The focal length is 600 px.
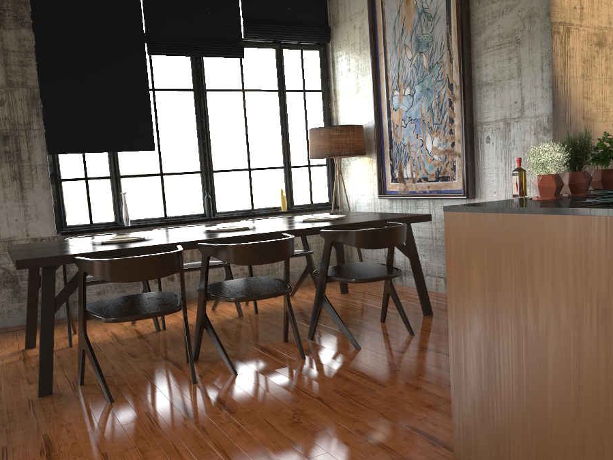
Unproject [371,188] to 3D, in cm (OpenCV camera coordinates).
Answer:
(87, -55, 805)

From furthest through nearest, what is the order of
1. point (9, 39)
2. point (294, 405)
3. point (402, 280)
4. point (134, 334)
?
point (402, 280)
point (9, 39)
point (134, 334)
point (294, 405)

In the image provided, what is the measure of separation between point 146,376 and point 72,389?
21.1 inches

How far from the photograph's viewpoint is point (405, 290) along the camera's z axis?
288 inches

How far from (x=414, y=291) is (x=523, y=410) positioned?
4.71 m

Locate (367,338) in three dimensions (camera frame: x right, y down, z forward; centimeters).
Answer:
(53, 96, 527)

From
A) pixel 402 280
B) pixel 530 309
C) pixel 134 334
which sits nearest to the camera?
pixel 530 309

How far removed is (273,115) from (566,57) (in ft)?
13.1

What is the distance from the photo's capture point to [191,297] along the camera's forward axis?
25.4 ft

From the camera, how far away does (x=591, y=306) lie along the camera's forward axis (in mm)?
2197

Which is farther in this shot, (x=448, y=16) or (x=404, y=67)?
(x=404, y=67)

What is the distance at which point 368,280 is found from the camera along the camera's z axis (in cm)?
501

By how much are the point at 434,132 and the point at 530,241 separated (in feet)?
14.8

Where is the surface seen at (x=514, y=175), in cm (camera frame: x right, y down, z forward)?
(108, -28, 313)

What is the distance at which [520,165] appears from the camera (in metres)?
3.13

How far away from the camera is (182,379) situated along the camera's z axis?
14.8 feet

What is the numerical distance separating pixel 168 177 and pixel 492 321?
5725 mm

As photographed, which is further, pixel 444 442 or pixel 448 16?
pixel 448 16

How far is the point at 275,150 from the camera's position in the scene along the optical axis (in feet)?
27.3

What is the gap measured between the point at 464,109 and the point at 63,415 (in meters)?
4.63

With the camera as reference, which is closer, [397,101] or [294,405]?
[294,405]

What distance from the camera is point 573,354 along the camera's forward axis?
2.28 metres

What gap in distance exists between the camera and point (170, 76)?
762 cm
